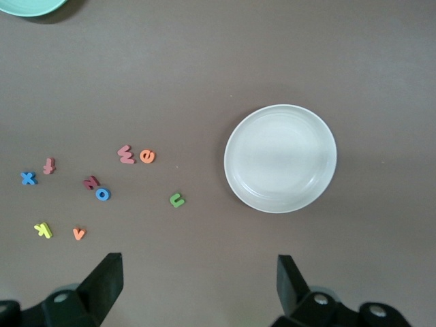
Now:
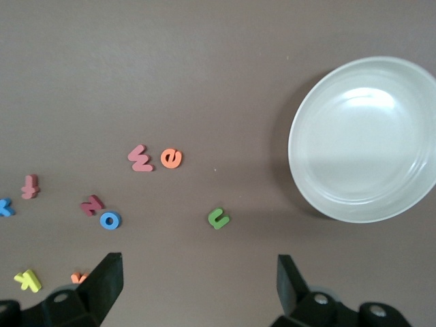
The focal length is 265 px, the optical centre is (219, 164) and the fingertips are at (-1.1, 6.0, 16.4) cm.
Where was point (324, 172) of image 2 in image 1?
[251, 176]
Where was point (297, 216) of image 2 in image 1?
[231, 204]
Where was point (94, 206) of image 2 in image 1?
[92, 183]
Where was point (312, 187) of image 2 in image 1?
[241, 185]
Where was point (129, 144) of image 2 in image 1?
[118, 143]
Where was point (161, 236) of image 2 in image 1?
[137, 208]
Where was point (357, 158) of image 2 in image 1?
[274, 169]
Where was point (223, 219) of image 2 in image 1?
[180, 201]
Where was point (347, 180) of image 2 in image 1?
[266, 183]
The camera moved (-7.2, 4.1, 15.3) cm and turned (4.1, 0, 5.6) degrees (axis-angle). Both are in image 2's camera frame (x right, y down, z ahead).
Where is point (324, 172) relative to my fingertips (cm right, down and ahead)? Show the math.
Same point in image 1: (251, 176)
Lens distortion: small
Corrected for the turn = (251, 176) rotated by (-4.1, 0, -5.6) degrees = (253, 192)
Disparity in x = 253 - 324 = -71 px
Pixels from centre = 253 - 219 = 34 px
Depth = (focal length * move right - pixels from centre * move ahead) / disparity = (265 * (-7.2) - 34 * 15.3) / (-71) = (-1908 - 520.2) / (-71) = -2428.2 / (-71) = 34.2 cm
Right of the camera = (x - centre x) * depth / focal length = (324 - 219) * 34.2 / 265 = 13.6 cm
Down from the camera = (y - centre y) * depth / focal length = (172 - 164) * 34.2 / 265 = 1.0 cm
From the fingertips = (right, down, depth) - fingertips = (13.6, 1.0, 34.2) - (-1.1, 6.0, 16.4) = (14.7, -5.0, 17.8) cm
Is that point where the fingertips would close? no
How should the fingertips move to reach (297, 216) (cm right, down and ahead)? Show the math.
Same point in image 1: (231, 204)
Lens distortion: small
Corrected for the turn = (231, 204) rotated by (-4.1, 0, -5.6) degrees = (236, 222)
Disparity in x = 236 - 297 = -61 px
Pixels from centre = 236 - 219 = 17 px
Depth = (focal length * move right - pixels from centre * move ahead) / disparity = (265 * (-7.2) - 17 * 15.3) / (-61) = (-1908 - 260.1) / (-61) = -2168.1 / (-61) = 35.5 cm
Right of the camera = (x - centre x) * depth / focal length = (297 - 219) * 35.5 / 265 = 10.4 cm
Down from the camera = (y - centre y) * depth / focal length = (216 - 164) * 35.5 / 265 = 7.0 cm
From the fingertips = (right, down, depth) - fingertips = (10.4, 7.0, 35.5) - (-1.1, 6.0, 16.4) = (11.5, 1.0, 19.1) cm
Is that point where the fingertips would close? no
